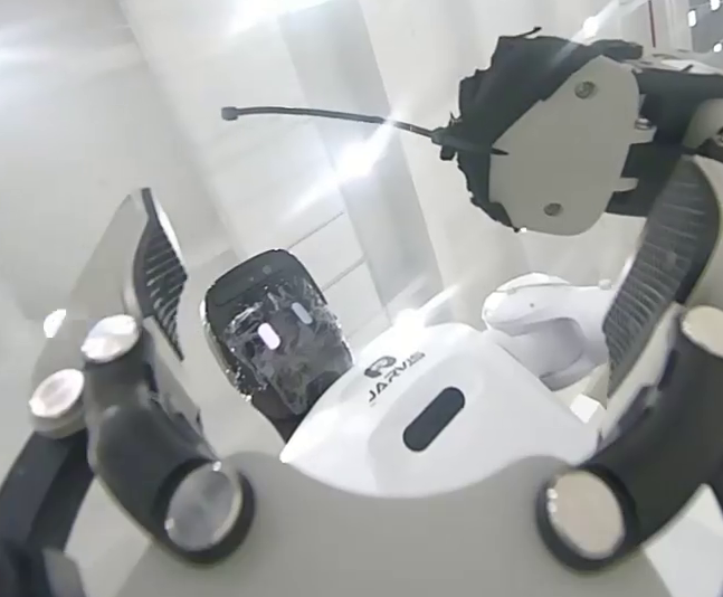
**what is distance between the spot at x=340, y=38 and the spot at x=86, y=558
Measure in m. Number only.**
3.21

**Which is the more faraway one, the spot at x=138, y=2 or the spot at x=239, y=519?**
spot at x=138, y=2

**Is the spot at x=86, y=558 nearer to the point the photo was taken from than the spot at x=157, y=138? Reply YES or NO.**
NO

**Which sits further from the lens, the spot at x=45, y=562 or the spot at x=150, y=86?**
spot at x=150, y=86

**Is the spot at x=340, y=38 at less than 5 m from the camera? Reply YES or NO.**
YES

